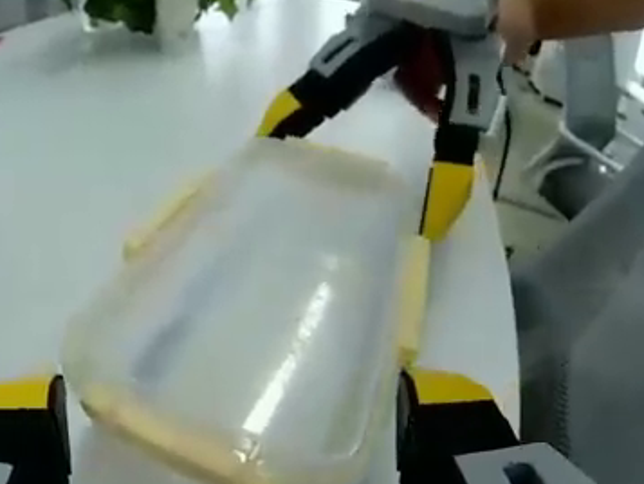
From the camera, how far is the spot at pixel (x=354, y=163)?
8.9 in

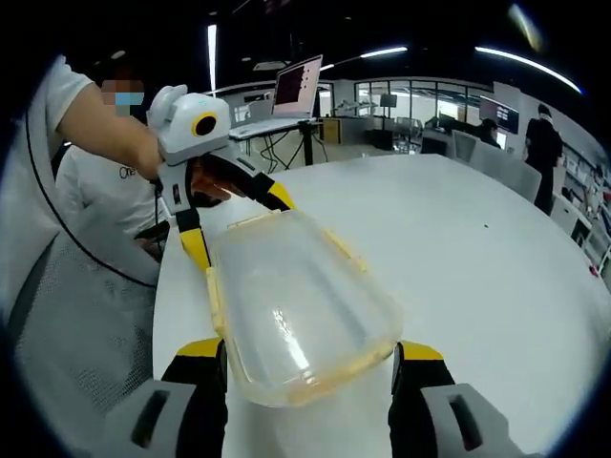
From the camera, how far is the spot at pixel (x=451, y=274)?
8.7 in

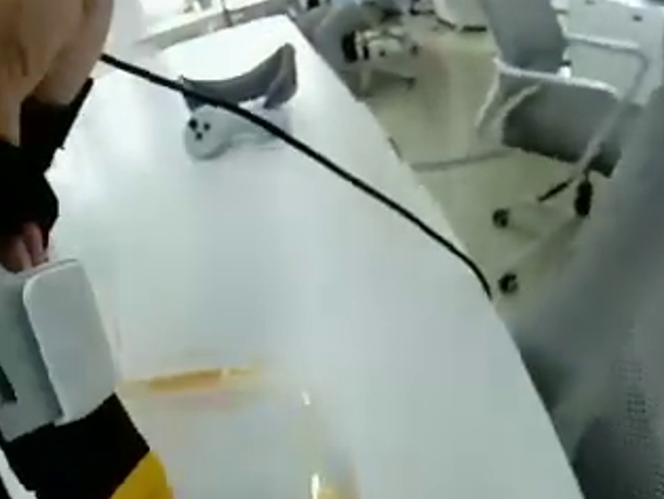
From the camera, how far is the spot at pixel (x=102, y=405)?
3.2 in

